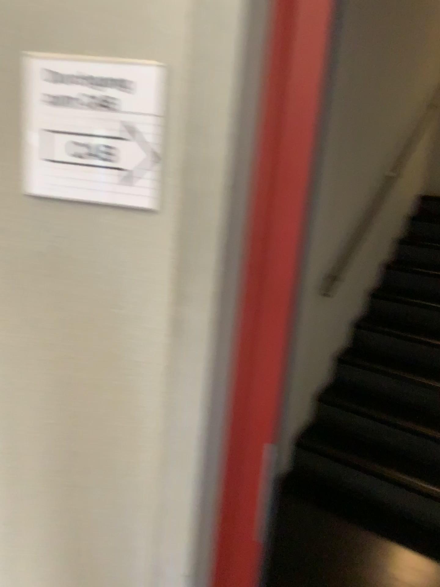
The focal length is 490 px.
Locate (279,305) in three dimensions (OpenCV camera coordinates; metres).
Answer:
(0.11, 0.03, 0.85)

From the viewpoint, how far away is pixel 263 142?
2.55 ft

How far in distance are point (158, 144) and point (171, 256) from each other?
169mm

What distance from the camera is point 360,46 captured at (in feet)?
7.30

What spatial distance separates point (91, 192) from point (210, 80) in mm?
250

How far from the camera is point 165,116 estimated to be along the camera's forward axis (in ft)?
2.36

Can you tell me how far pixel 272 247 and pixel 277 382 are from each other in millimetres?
246

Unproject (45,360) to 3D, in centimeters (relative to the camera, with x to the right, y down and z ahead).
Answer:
(-30, 13, 86)

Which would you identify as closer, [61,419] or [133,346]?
[133,346]

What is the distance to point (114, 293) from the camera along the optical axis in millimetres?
801

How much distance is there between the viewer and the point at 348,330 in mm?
3119

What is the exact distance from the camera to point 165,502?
858 millimetres

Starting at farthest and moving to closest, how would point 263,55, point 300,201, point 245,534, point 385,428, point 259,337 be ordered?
point 385,428 > point 245,534 > point 259,337 > point 300,201 > point 263,55

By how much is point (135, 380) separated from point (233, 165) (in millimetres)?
394

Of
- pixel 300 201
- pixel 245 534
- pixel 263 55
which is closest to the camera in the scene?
pixel 263 55

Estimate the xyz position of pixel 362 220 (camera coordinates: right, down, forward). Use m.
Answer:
(0.81, -0.38, 2.77)

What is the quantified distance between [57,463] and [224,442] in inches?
12.4

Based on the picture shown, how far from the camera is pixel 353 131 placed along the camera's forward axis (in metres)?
2.40

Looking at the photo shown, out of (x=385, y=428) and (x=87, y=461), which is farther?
(x=385, y=428)

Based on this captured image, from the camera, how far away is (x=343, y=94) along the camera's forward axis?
87.3 inches

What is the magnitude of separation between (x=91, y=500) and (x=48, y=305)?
1.24 ft

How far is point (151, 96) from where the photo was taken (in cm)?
71

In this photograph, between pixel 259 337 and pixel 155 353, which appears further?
pixel 259 337
